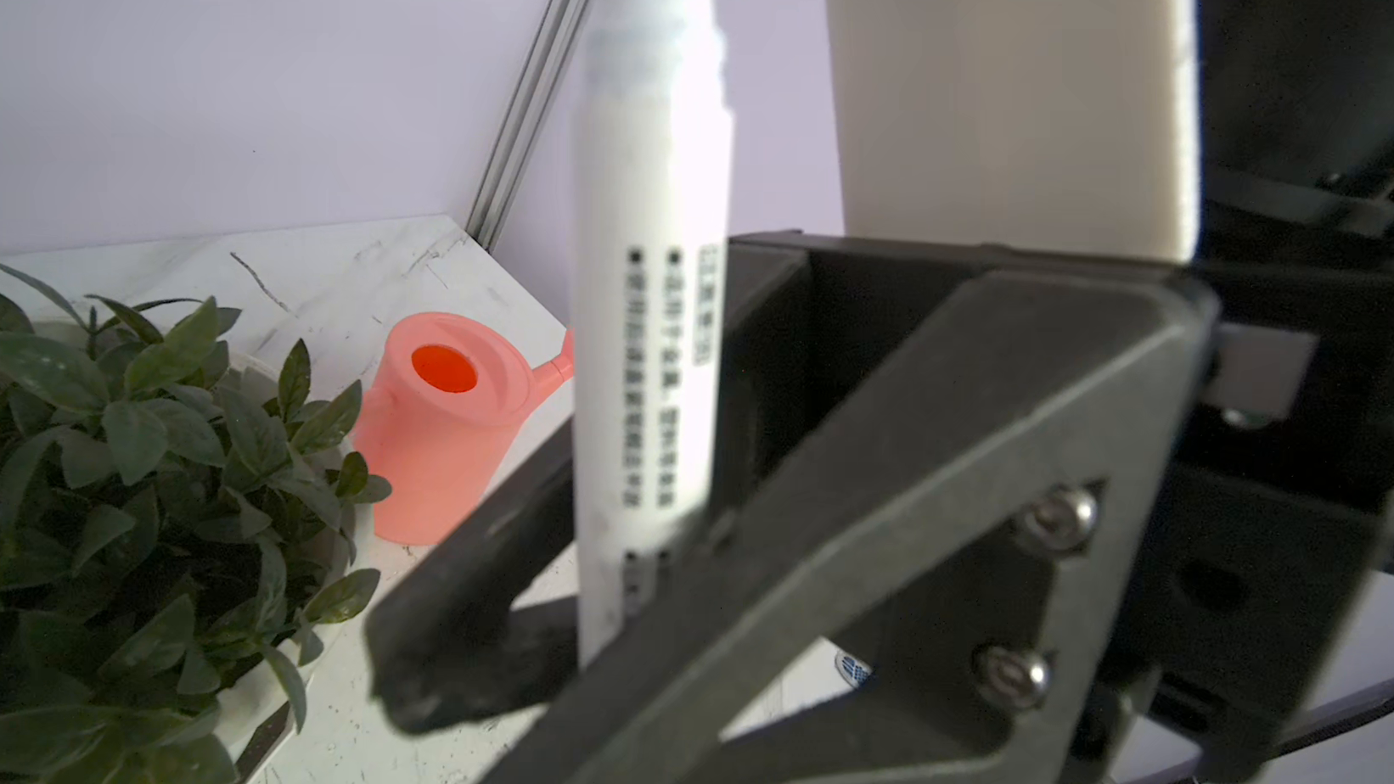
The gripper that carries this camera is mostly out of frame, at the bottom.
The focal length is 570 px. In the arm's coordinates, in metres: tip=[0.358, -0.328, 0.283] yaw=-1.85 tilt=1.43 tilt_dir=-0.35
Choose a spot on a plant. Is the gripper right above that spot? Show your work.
Plant: at (91, 516)
Spot straight below the gripper: (634, 753)
Gap right in the image ≈ -0.115 m
Gap up in the image ≈ 0.056 m
Image right, in the arm's axes = (cos(yaw), sin(yaw)) = (cos(-1.85), sin(-1.85)) = (-0.276, -0.961)
Image up, in the arm's axes = (-sin(yaw), cos(yaw)) = (0.961, -0.276)
Move = gap right × image right + gap up × image up = -0.115 × (-0.276, -0.961) + 0.056 × (0.961, -0.276) = (0.086, 0.095) m
Goal = tip + move = (0.358, -0.328) + (0.086, 0.095) = (0.444, -0.233) m
Length of the move = √(0.086² + 0.095²) = 0.128 m
Lined up (within 0.02 m)? 0.128 ≥ 0.02, so no
